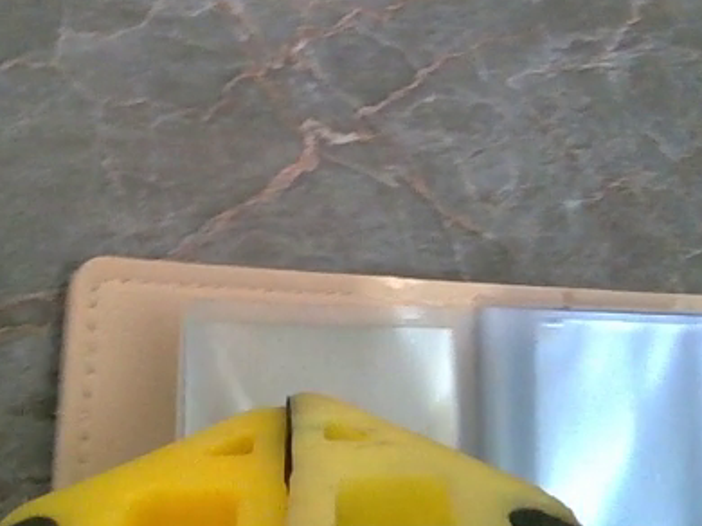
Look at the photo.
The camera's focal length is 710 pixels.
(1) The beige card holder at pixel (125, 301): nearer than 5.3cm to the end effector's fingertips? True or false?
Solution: True
